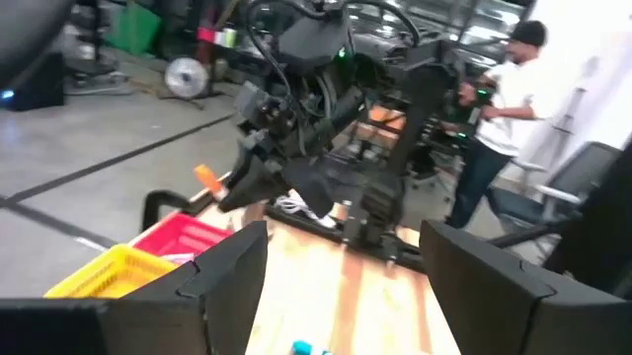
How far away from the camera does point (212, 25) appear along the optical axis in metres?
4.005

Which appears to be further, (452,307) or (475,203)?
(475,203)

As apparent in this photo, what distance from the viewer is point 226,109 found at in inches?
171.84

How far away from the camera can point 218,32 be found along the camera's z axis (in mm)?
4018

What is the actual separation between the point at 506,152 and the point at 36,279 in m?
2.509

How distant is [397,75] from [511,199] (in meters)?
2.367

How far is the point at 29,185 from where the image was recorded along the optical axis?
188.6cm

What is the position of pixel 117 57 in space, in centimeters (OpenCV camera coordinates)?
(-287.5, -176.1, 453.2)

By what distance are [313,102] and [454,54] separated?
0.995 feet

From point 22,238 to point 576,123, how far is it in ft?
16.820

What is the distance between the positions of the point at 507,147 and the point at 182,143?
268.4 centimetres

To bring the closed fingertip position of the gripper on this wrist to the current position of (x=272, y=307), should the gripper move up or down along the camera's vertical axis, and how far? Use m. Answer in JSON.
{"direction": "down", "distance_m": 0.180}

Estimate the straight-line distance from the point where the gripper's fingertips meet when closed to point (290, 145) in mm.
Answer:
238

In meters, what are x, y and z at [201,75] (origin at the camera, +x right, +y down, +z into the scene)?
(-1.421, -1.290, 3.905)

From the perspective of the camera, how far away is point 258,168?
33.3 cm

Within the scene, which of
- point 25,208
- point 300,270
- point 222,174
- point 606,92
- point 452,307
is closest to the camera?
point 452,307

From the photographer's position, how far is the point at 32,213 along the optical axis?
1.694 metres

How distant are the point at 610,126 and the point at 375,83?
416.3 cm

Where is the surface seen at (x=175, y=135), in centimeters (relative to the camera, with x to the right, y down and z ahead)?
(-140.9, -44.5, 314.8)

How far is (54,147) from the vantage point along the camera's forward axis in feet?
7.687

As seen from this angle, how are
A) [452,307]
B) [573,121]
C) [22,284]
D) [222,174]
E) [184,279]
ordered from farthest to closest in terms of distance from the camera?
[573,121] → [222,174] → [22,284] → [452,307] → [184,279]

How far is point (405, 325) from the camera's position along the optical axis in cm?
54.4

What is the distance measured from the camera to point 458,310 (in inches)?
3.32

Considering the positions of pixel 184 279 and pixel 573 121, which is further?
pixel 573 121

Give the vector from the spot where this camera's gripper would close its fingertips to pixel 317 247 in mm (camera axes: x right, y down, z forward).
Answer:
(-11, 122, 572)

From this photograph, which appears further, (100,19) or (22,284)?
(100,19)

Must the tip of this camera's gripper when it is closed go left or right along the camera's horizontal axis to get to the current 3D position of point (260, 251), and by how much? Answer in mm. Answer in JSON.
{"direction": "left", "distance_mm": 27}
